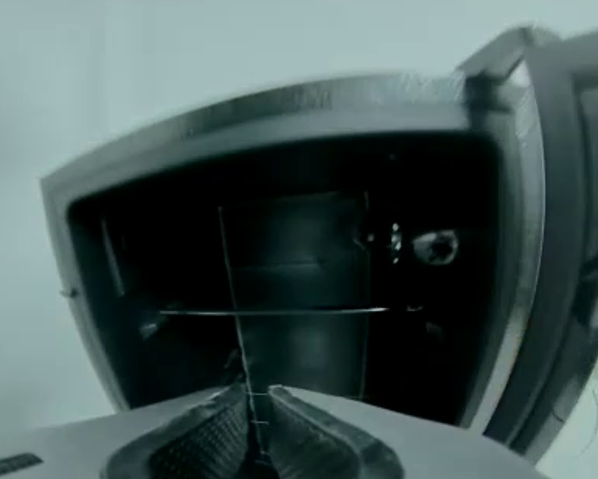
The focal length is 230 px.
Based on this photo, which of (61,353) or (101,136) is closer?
(61,353)

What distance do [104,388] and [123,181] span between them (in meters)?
0.21

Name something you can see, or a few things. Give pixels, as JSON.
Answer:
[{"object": "fridge", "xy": [285, 268]}]

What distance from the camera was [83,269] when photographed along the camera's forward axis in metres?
0.16

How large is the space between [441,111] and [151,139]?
194 millimetres

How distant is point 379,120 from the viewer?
0.455ft

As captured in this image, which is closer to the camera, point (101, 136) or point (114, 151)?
point (114, 151)

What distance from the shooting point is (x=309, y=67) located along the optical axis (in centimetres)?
40.9

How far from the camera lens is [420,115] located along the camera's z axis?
136 millimetres

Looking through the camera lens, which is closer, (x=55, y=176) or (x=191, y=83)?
(x=55, y=176)

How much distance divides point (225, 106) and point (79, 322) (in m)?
0.23

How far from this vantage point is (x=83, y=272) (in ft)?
0.51

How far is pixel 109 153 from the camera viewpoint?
0.15m

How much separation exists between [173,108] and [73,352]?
58.3 cm

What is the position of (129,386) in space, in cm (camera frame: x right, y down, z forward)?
(-17.5, 15.2, 17.5)

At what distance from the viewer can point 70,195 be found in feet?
0.48

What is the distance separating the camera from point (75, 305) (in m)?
0.15

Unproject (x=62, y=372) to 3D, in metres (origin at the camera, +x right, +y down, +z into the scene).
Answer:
(-0.502, 0.275, 0.297)
